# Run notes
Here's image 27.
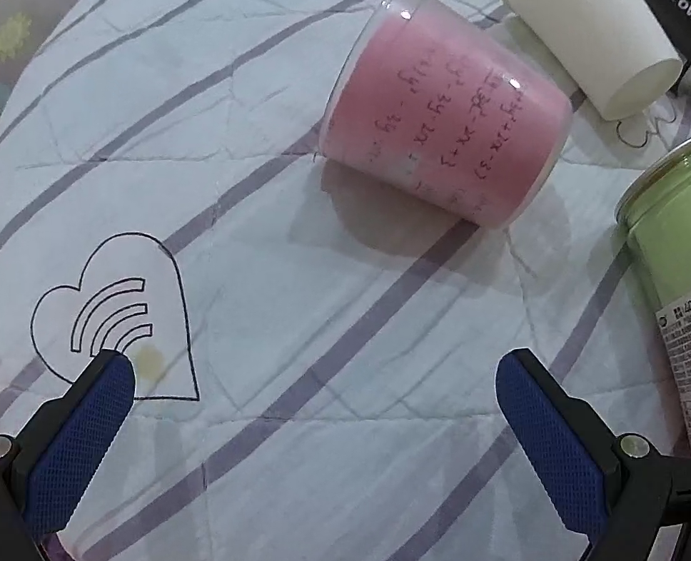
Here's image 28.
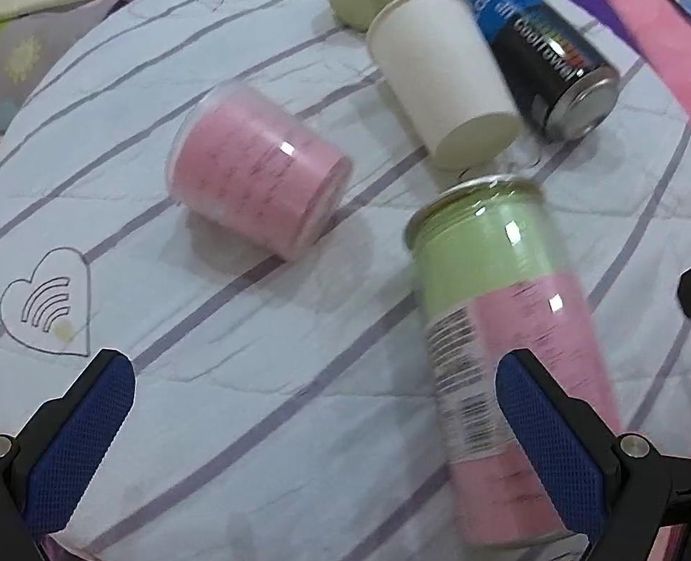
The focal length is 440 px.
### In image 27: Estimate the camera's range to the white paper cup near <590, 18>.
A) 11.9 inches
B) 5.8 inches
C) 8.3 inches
B

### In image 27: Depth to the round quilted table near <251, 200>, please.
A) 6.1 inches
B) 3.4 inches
A

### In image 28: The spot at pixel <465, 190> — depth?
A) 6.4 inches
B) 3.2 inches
A

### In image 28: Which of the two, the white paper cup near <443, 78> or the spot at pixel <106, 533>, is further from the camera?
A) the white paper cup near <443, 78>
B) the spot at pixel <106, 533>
A

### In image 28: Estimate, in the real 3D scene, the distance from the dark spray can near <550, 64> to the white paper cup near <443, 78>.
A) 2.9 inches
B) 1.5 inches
A

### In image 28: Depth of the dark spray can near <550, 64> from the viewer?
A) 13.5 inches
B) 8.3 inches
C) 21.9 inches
B

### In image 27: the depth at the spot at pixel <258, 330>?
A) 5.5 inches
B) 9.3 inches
A

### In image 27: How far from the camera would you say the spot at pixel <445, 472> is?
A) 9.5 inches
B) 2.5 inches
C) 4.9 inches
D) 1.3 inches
C

